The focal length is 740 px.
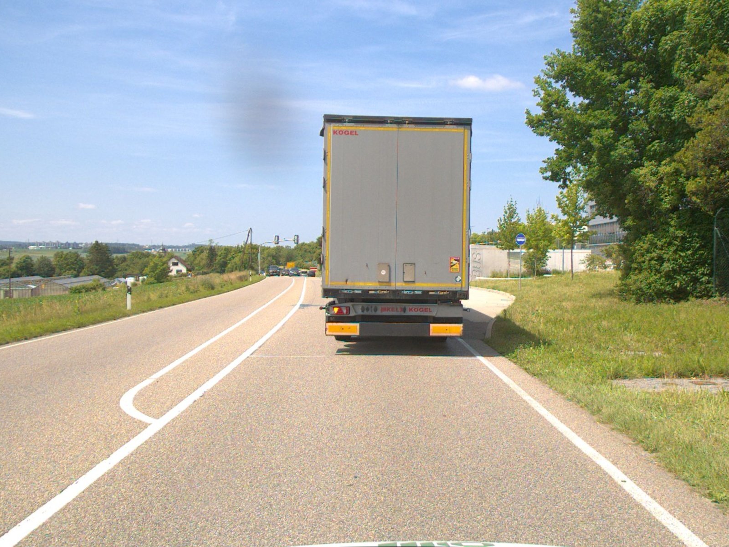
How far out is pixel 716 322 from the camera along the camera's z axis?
1558 cm

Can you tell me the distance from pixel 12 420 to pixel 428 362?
6.19 metres

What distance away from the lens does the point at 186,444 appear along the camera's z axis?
254 inches

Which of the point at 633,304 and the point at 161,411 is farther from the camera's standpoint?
the point at 633,304

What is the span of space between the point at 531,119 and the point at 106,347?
16352 millimetres

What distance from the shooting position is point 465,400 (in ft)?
27.6

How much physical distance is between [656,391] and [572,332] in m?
7.48

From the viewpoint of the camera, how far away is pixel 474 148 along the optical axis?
12144 millimetres

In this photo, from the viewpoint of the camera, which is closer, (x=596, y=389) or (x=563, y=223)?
(x=596, y=389)

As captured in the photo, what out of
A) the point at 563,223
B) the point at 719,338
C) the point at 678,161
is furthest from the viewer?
the point at 563,223

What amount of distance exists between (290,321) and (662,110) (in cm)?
1171

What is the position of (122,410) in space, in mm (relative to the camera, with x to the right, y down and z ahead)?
(-2568, 1380, 7944)

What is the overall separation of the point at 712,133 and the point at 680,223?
4.81 m

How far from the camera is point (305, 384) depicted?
374 inches

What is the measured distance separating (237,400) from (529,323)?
1079 cm

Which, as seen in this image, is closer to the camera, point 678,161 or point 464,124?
point 464,124

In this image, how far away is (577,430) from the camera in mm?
6880

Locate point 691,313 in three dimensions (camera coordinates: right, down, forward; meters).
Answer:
(7.96, 0.93, 17.58)

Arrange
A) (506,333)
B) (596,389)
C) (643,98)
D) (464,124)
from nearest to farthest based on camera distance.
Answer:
1. (596,389)
2. (464,124)
3. (506,333)
4. (643,98)

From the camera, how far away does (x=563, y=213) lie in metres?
40.4

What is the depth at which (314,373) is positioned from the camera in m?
10.4

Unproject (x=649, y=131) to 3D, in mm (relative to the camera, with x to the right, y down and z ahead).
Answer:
(8612, -4086, 21887)

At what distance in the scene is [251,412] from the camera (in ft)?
25.2
